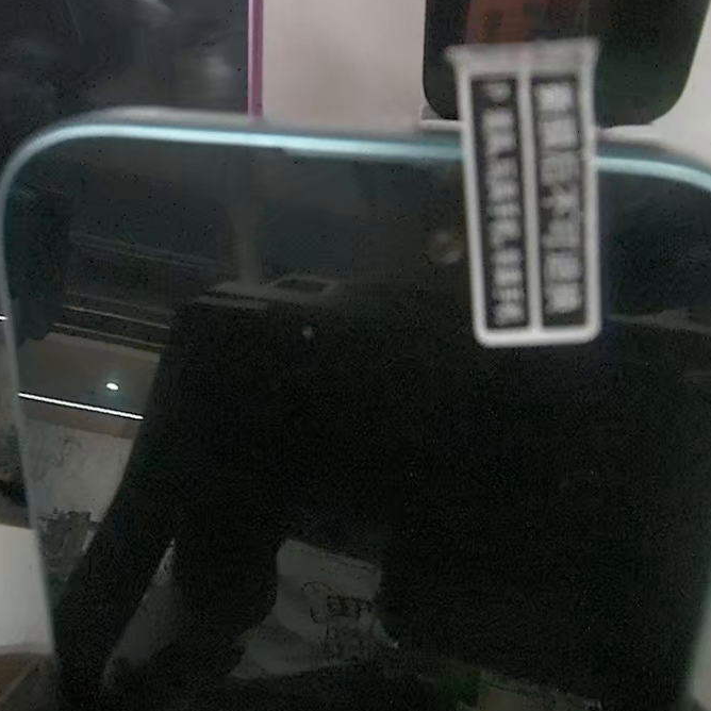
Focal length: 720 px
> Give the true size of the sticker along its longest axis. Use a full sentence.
The overall length of the sticker works out to 2.4 cm.
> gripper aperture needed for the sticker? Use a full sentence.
From the image, the width of the sticker is estimated at 1.1 cm.
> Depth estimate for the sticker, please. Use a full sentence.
The distance between the lens and the sticker is 6.0 cm.
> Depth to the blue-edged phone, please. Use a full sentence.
Measured from the camera, the blue-edged phone is 6.5 cm away.
